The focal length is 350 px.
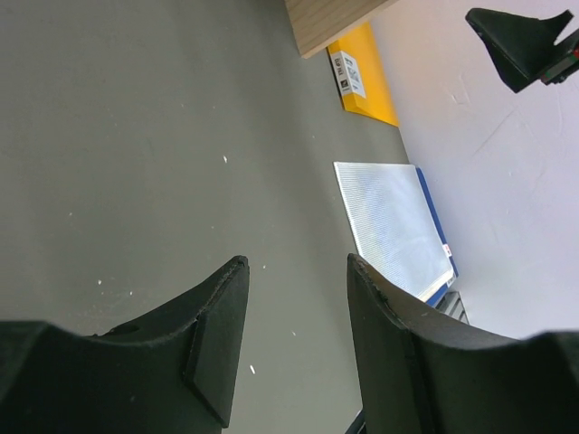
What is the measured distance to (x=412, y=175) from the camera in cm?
72.1

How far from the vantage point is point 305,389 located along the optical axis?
337 millimetres

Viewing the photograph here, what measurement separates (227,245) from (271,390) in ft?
0.43

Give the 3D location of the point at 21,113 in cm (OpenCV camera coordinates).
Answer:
(-16.3, -6.2, 20.9)

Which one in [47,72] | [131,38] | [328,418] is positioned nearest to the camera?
[47,72]

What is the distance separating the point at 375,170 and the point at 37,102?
0.48 meters

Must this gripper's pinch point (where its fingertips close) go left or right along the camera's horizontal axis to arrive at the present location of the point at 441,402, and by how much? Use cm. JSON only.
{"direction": "right", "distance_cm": 2.3}

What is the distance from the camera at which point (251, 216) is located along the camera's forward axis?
0.34 metres

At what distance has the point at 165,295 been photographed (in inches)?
9.91

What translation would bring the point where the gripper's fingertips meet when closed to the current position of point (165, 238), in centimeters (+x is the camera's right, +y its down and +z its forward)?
(-9.7, -0.4, 11.4)

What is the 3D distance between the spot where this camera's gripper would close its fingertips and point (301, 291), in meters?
0.23

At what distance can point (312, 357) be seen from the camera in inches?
14.03

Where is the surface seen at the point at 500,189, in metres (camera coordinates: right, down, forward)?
(0.410, -0.056, 0.695)

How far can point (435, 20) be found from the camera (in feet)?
2.29

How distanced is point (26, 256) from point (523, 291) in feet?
2.66

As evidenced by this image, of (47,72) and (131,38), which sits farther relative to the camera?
(131,38)

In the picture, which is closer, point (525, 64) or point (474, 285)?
point (525, 64)

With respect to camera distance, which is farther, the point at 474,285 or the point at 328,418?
the point at 474,285

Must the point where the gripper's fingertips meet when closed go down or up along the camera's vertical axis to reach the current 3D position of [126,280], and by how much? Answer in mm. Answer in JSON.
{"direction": "down", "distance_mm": 23}

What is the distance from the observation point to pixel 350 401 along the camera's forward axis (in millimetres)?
386

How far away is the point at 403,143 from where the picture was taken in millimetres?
784

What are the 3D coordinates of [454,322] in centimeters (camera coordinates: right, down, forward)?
(3.7, 2.4, 8.0)

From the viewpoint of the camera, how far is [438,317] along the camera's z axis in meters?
0.08

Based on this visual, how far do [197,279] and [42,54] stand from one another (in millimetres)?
184

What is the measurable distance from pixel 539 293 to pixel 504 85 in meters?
0.41

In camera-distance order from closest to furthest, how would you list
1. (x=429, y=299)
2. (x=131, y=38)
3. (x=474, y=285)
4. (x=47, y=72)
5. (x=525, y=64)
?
(x=47, y=72)
(x=131, y=38)
(x=525, y=64)
(x=429, y=299)
(x=474, y=285)

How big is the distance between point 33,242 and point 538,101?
2.512ft
